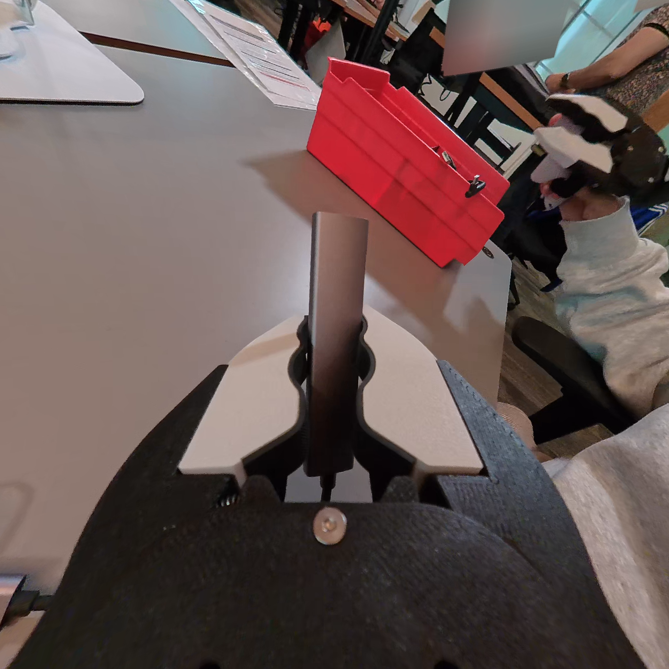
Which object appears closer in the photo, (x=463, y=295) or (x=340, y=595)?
(x=340, y=595)

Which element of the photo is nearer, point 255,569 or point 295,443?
point 255,569

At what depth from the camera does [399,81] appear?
2.692 metres

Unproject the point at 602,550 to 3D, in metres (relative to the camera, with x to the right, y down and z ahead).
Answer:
(0.210, 0.169, 0.220)

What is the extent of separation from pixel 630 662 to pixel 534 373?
7.326 feet

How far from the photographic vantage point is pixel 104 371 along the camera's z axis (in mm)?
150

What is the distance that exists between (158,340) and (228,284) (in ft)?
0.224

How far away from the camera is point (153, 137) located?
0.267m

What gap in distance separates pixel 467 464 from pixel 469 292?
40.9 cm

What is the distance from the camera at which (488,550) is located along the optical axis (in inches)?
1.84

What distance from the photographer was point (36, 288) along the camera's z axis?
6.13 inches

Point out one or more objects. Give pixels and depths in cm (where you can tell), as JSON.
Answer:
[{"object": "clear cover", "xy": [260, 58]}, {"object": "flat grey metal bar", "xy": [338, 289], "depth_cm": 10.7}, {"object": "red bin", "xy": [379, 155], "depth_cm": 36.1}, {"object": "grey table", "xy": [144, 217], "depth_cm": 21.5}, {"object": "grey sleeve", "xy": [608, 282], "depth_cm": 38.9}]

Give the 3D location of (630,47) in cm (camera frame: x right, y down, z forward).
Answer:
(128.6, -125.0, 122.1)

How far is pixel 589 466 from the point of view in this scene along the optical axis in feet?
0.921

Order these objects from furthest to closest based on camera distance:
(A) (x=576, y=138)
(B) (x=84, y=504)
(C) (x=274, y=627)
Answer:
1. (A) (x=576, y=138)
2. (B) (x=84, y=504)
3. (C) (x=274, y=627)

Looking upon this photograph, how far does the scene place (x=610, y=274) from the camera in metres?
0.384

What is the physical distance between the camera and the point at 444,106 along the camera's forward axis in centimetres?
424.8

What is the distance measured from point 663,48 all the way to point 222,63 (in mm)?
1926
